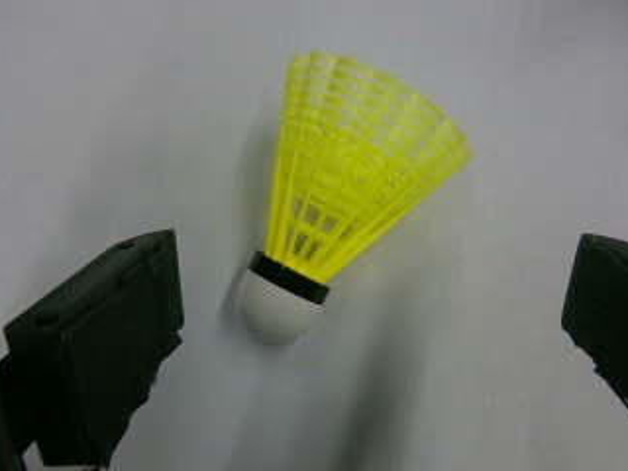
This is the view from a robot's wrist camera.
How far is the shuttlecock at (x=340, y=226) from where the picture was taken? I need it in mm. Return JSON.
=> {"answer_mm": 127}
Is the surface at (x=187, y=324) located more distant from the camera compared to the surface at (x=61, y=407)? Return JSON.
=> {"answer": true}
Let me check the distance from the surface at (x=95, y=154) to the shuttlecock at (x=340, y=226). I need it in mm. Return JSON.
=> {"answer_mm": 102}
